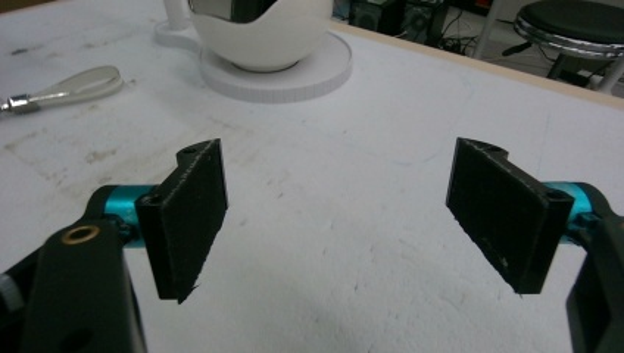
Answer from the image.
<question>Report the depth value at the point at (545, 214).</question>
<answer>73 mm</answer>
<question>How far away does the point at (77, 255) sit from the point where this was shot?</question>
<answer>61 mm</answer>
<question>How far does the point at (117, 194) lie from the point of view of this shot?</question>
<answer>82 mm</answer>
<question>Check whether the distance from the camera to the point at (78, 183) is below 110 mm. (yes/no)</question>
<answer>No</answer>
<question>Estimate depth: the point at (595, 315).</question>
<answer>65 mm</answer>
